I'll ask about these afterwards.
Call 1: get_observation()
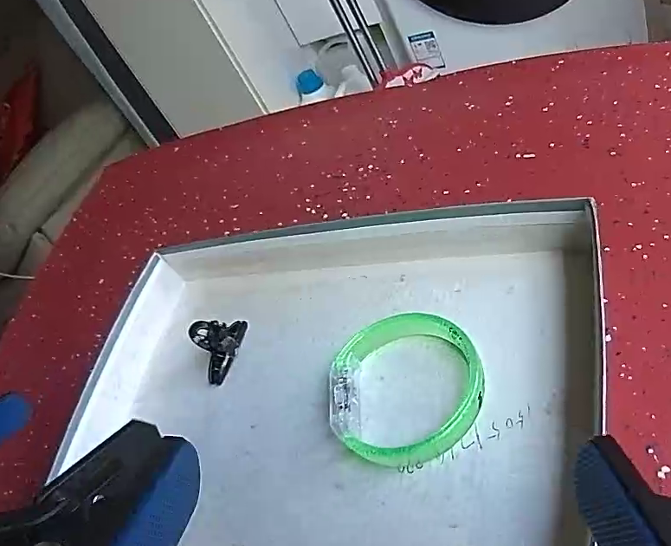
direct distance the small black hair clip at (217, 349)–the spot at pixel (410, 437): 13.4cm
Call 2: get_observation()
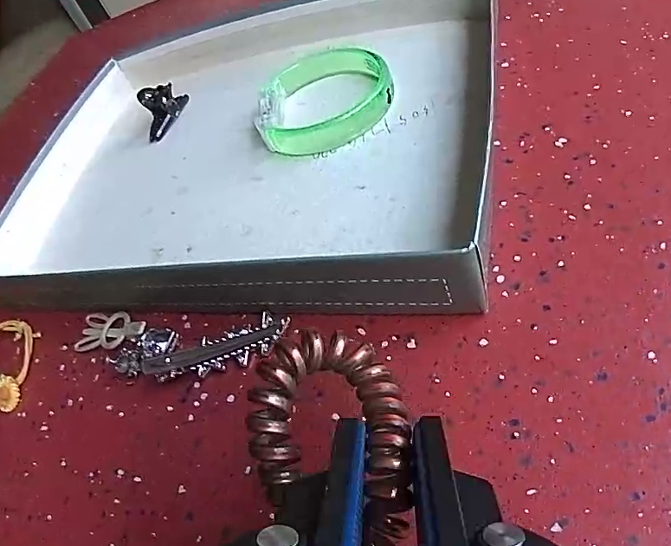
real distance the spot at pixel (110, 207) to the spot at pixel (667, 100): 30.8cm
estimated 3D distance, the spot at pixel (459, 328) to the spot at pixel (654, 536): 9.6cm
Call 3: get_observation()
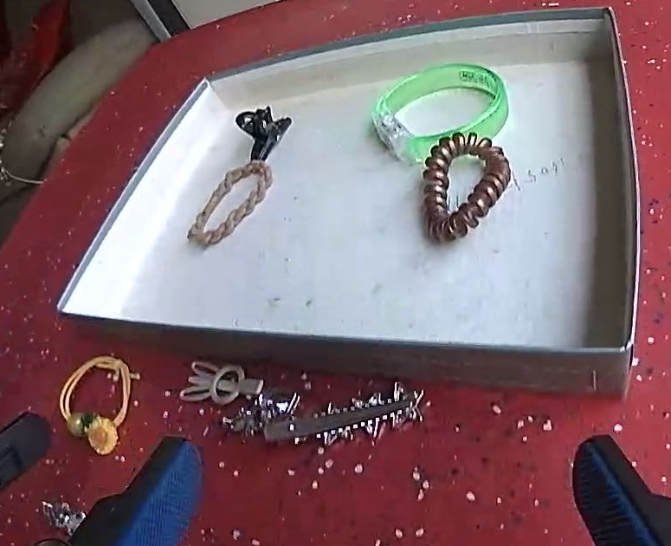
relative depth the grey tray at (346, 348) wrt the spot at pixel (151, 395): -7.4cm
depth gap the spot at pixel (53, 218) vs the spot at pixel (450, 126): 18.4cm
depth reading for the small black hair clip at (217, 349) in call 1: 31.1cm
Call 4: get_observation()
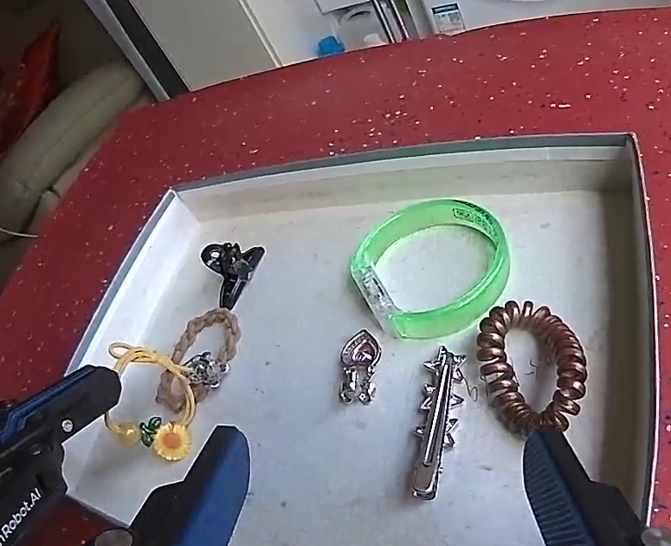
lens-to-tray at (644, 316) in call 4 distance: 16.8cm
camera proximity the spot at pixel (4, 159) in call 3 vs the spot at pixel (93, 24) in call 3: The spot at pixel (4, 159) in call 3
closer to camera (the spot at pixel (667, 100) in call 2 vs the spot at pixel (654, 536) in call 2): The spot at pixel (654, 536) in call 2
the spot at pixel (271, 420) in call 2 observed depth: 12.7cm
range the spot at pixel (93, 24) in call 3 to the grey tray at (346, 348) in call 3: 159.1cm
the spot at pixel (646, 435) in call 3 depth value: 15.1cm
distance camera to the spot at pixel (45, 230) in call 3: 45.6cm
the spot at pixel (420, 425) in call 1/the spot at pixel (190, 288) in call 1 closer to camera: The spot at pixel (420, 425) in call 1
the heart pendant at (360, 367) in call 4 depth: 22.6cm
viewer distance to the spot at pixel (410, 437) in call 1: 23.2cm
